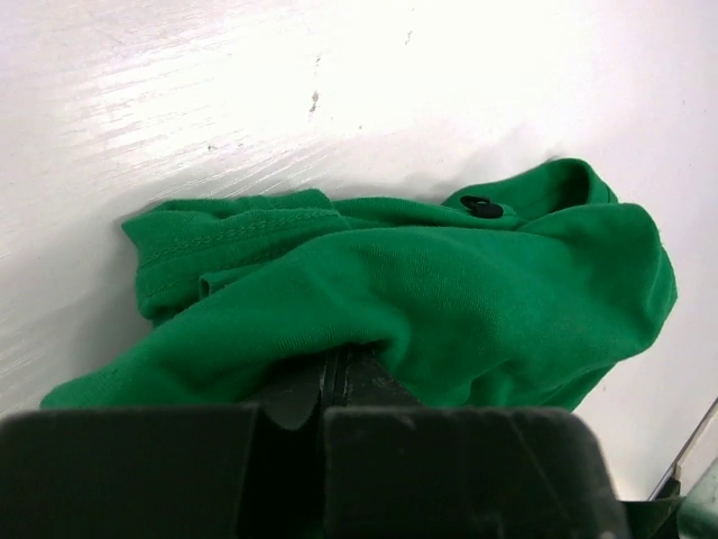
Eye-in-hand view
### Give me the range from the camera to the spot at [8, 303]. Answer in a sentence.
The camera is 101 mm from the spot at [8, 303].

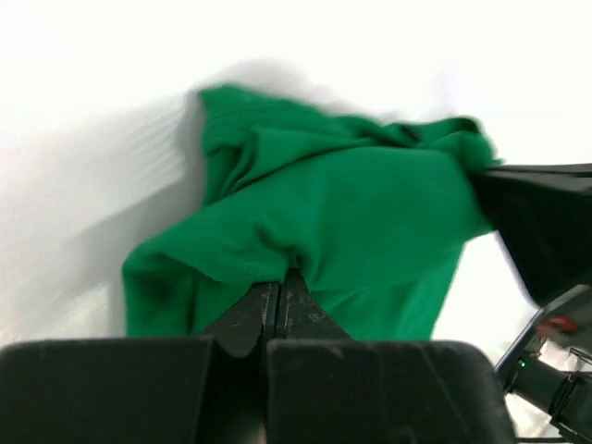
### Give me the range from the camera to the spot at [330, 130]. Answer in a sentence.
The camera is 170 mm from the spot at [330, 130].

